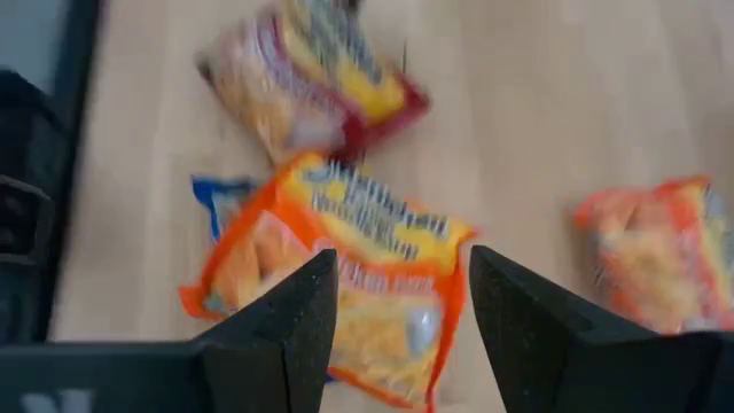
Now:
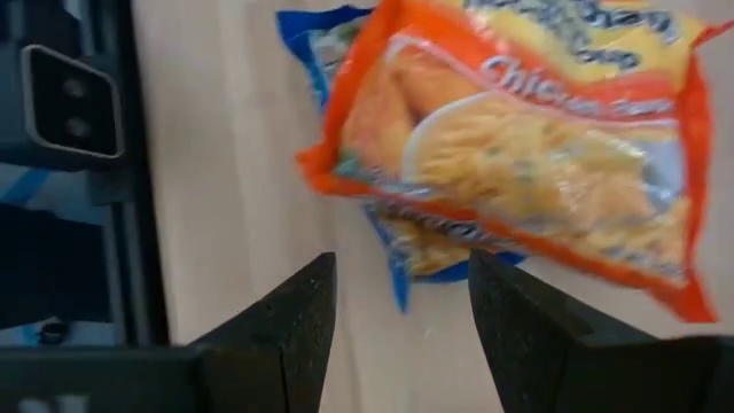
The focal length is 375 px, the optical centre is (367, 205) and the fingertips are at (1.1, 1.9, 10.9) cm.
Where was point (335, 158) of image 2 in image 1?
[207, 293]
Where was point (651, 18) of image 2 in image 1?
[432, 222]
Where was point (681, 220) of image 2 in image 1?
[425, 366]
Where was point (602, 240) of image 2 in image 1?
[376, 373]
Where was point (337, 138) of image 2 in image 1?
[211, 281]
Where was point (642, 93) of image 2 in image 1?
[418, 275]
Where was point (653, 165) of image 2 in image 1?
[414, 325]
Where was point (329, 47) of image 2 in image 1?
[226, 205]
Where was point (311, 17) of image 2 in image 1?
[216, 185]
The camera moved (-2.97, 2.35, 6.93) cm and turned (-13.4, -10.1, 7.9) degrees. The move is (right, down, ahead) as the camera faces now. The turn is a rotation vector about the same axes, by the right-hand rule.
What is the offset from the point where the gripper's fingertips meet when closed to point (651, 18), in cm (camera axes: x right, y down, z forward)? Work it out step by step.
Match in image 1: (432, 222)
Lens distortion: small
Corrected for the turn = (432, 222) rotated by (13.4, 10.1, -7.9) degrees = (501, 117)
Parallax in x = 501 - 651 = -150 px
Pixels from centre = 501 - 367 = 134 px
Depth = (focal length * move right - pixels from centre * move ahead) / parallax = (375 * (-2.97) - 134 * 6.93) / (-150) = (-1113.75 - 928.62) / (-150) = -2042.37 / (-150) = 13.6 cm
Right of the camera: about 10.5 cm
Down from the camera: about -6.8 cm
From the fingertips = (right, down, depth) - fingertips = (10.5, -6.8, 13.6) - (1.1, 1.9, 10.9) = (9.4, -8.7, 2.7) cm
Between the fingers? no
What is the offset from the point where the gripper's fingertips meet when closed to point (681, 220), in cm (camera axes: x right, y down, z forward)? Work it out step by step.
Match in image 1: (425, 366)
Lens distortion: small
Corrected for the turn = (425, 366) rotated by (13.4, 10.1, -7.9) degrees = (505, 262)
Parallax in x = 505 - 681 = -176 px
Pixels from centre = 505 - 367 = 138 px
Depth = (focal length * move right - pixels from centre * move ahead) / parallax = (375 * (-2.97) - 138 * 6.93) / (-176) = (-1113.75 - 956.34) / (-176) = -2070.09 / (-176) = 11.8 cm
Right of the camera: about 10.1 cm
Down from the camera: about 0.5 cm
From the fingertips = (right, down, depth) - fingertips = (10.1, 0.5, 11.8) - (1.1, 1.9, 10.9) = (9.0, -1.4, 0.9) cm
Between the fingers? no
